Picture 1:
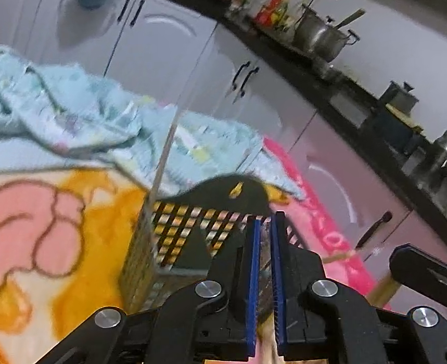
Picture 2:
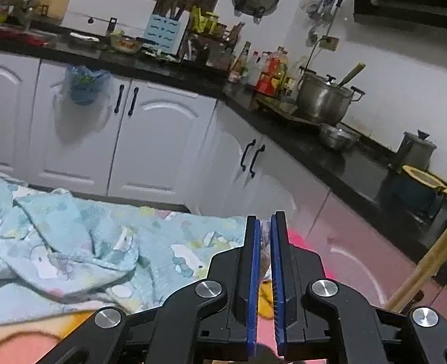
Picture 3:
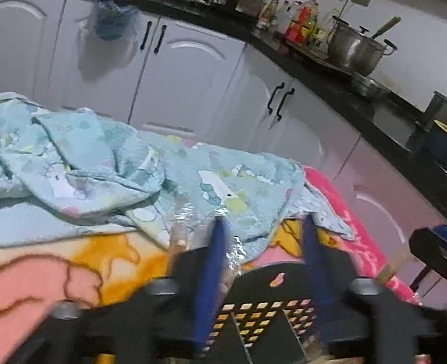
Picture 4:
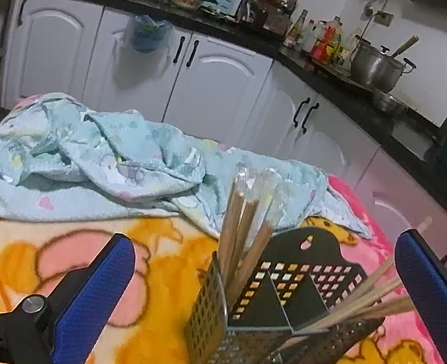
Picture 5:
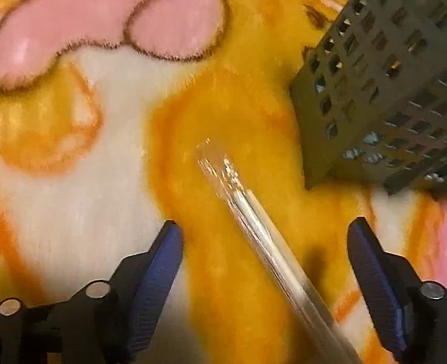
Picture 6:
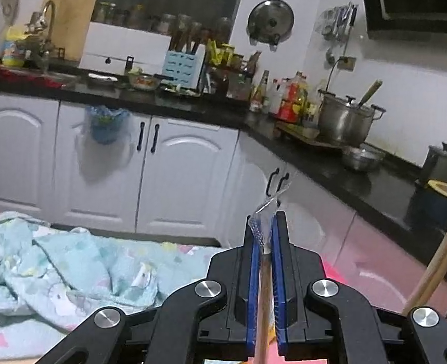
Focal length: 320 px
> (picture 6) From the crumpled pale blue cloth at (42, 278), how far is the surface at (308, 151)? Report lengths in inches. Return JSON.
{"estimate_in": 35.8}
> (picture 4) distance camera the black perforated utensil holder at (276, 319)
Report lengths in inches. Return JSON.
{"estimate_in": 10.6}
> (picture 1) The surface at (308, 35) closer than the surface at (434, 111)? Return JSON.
{"estimate": false}
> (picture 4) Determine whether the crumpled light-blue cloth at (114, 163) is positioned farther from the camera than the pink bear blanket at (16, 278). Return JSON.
{"estimate": true}
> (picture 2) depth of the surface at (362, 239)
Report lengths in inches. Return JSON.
{"estimate_in": 26.8}
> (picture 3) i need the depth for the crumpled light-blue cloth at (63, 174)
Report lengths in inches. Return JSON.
{"estimate_in": 16.0}
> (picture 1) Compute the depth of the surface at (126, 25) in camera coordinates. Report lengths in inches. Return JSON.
{"estimate_in": 49.1}
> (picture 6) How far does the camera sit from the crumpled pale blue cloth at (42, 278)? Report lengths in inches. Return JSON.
{"estimate_in": 16.7}
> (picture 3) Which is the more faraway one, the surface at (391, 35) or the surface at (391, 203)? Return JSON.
{"estimate": "surface at (391, 35)"}
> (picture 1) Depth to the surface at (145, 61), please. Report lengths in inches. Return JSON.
{"estimate_in": 55.2}
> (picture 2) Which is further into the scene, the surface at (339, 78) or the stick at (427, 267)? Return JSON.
{"estimate": "surface at (339, 78)"}
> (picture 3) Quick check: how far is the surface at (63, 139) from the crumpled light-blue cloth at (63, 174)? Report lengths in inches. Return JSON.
{"estimate_in": 2.5}
